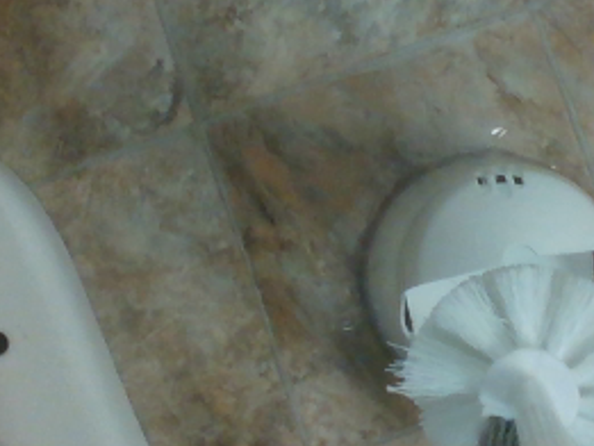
**Which has the larger distance to the camera, the holder at (465, 242) or the surface at (99, 167)?**
The surface at (99, 167)

**depth from camera for the surface at (142, 253)**
76.9 centimeters

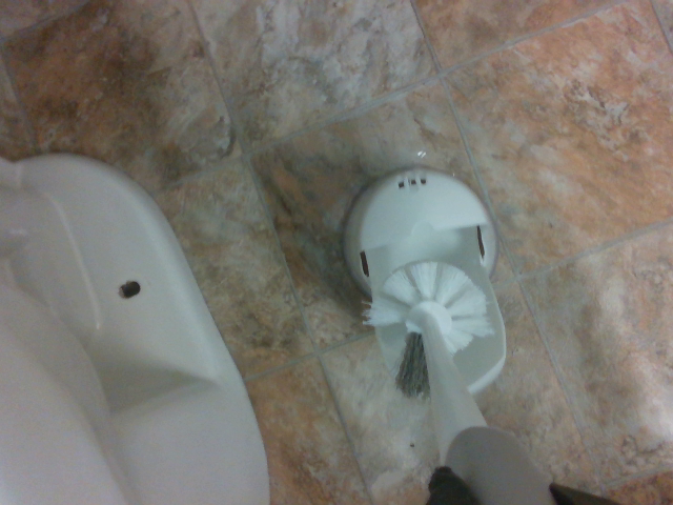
**depth from camera for the surface at (337, 351)**
59.6 centimeters

